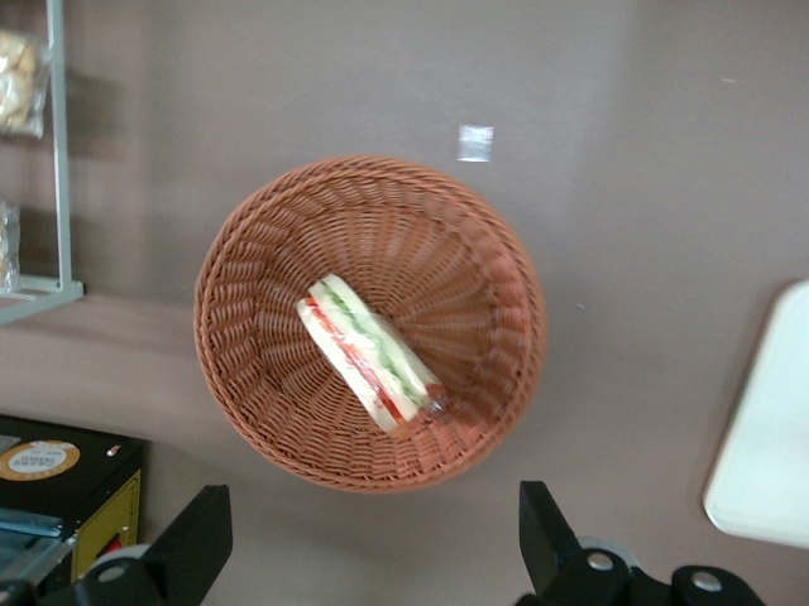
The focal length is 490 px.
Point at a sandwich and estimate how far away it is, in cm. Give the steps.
Location: (371, 359)
Edges: (341, 374), (396, 333)
Size in pixels = sqrt((396 - 341)^2 + (374 - 333)^2) = 69 px
True size ≈ 5.4 cm
Depth = focal length * true size / size in pixels = 490 * 5.4 / 69 = 38.3 cm
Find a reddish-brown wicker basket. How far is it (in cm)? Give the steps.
Location: (252, 380)
Edges: (194, 324), (544, 324)
Size in pixels = 544 - 194 = 350 px
True size ≈ 29.3 cm
Depth = focal length * true size / size in pixels = 490 * 29.3 / 350 = 41.0 cm
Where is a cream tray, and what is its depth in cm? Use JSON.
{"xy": [765, 469], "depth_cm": 48.6}
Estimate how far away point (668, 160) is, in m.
0.425
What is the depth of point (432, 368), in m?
0.460
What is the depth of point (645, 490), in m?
0.498
